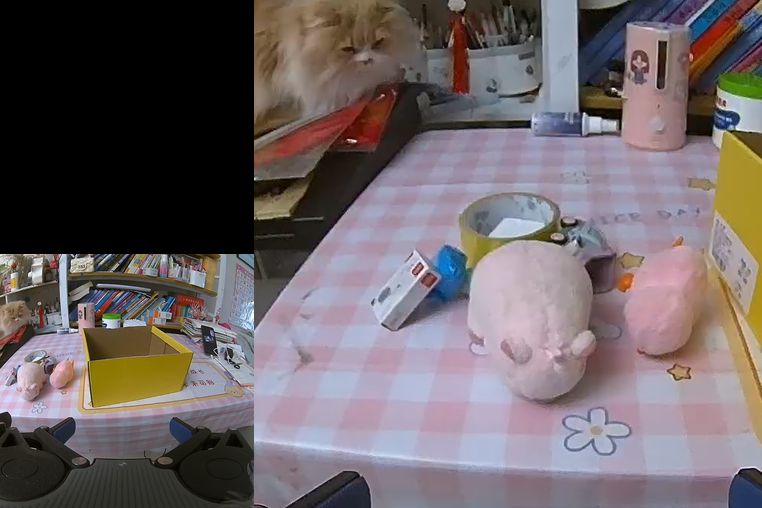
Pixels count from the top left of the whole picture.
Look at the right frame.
> closer to camera: the big pink plush pig located at (535, 321) or the pink canister located at (655, 86)?
[A] the big pink plush pig
[B] the pink canister
[A]
> Which is farther away in this picture, the smaller pink plush located at (668, 298) or the blue toy located at (450, 269)?
[A] the blue toy
[B] the smaller pink plush
[A]
> distance from camera to the ginger cat located at (285, 59)?
[A] 46.8in
[B] 23.8in
[C] 12.1in
[B]
